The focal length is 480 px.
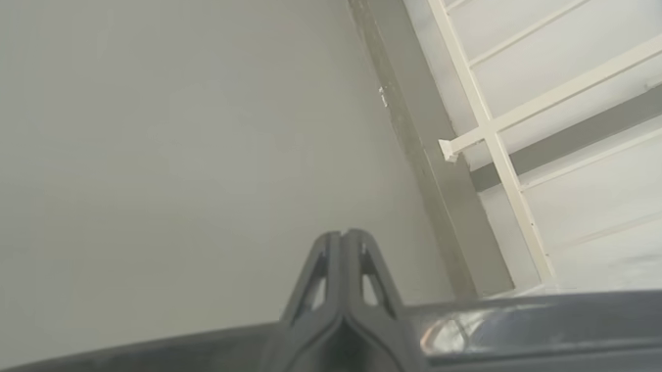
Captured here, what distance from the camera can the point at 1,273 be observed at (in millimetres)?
538

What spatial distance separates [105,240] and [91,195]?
0.06 metres

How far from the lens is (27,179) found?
0.59 m

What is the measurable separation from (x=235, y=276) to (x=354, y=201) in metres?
0.33

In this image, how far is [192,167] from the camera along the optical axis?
2.450 ft

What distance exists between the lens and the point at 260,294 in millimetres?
746

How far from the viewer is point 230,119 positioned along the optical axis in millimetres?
832

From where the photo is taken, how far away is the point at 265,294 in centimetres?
75.3

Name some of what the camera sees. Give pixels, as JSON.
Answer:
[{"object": "cream railing", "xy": [612, 34]}]

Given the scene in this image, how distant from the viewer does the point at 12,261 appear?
0.55 meters

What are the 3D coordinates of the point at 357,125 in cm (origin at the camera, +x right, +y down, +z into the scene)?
(6.5, -13.8, 108.9)

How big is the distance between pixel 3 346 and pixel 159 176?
27.9 centimetres

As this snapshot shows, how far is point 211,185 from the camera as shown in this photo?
0.76m

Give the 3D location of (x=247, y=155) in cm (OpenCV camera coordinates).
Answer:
(-14.3, -5.3, 83.1)

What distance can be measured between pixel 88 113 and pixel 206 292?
298 mm
